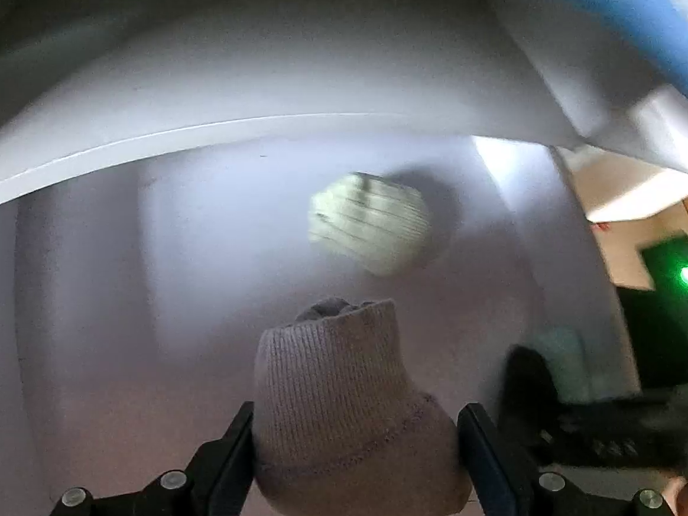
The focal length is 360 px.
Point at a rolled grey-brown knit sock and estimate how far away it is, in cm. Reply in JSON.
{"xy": [353, 419], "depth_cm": 9.1}
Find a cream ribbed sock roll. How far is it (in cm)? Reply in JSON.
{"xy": [369, 230], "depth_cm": 22.9}
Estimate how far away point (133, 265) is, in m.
0.194
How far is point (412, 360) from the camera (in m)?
0.243
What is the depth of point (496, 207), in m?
0.311
